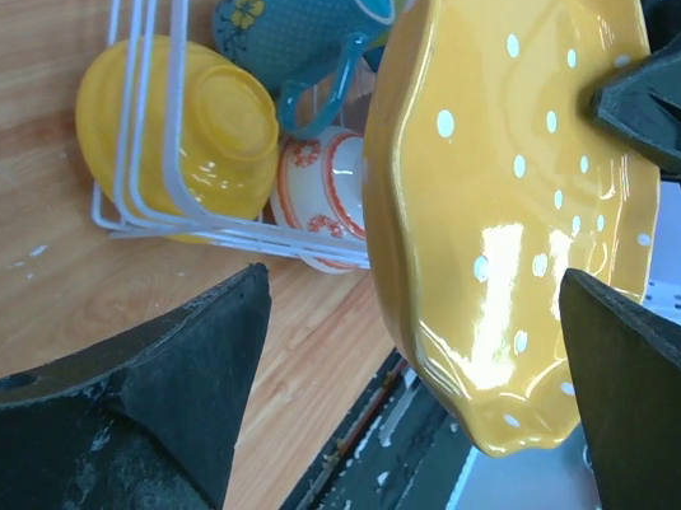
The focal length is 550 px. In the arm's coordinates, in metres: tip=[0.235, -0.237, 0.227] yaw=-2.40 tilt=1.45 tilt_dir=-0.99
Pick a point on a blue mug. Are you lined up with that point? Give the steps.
Blue mug: pixel (302, 19)
Going straight down, the gripper lands at: (413, 274)
Gap right in the image ≈ 0.040 m, after correcting for the viewing angle (in raw pixels, the point is left of the landing spot)
Gap up in the image ≈ 0.206 m
Image right, in the arm's axes = (cos(yaw), sin(yaw)) = (cos(-2.40), sin(-2.40)) = (-0.737, -0.675)
Image up, in the arm's axes = (-sin(yaw), cos(yaw)) = (0.675, -0.737)
Move = gap right · image right + gap up · image up = 0.040 · (-0.737, -0.675) + 0.206 · (0.675, -0.737) = (0.110, -0.179) m
Target = tip + move = (0.235, -0.237) + (0.110, -0.179) = (0.345, -0.416) m
Length of the move = √(0.110² + (-0.179)²) = 0.210 m
Lined up (within 0.02 m)? 0.210 ≥ 0.02, so no
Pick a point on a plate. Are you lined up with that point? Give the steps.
Plate: pixel (511, 197)
Going straight down, the gripper lands at: (413, 274)
Gap right in the image ≈ 0.046 m
Gap up in the image ≈ 0.042 m
Image right, in the arm's axes = (cos(yaw), sin(yaw)) = (cos(-2.40), sin(-2.40)) = (-0.737, -0.675)
Image up, in the arm's axes = (-sin(yaw), cos(yaw)) = (0.675, -0.737)
Move = gap right · image right + gap up · image up = 0.046 · (-0.737, -0.675) + 0.042 · (0.675, -0.737) = (-0.006, -0.062) m
Target = tip + move = (0.235, -0.237) + (-0.006, -0.062) = (0.229, -0.299) m
Length of the move = √((-0.006)² + (-0.062)²) = 0.062 m
Lined up (within 0.02 m)? 0.062 ≥ 0.02, so no
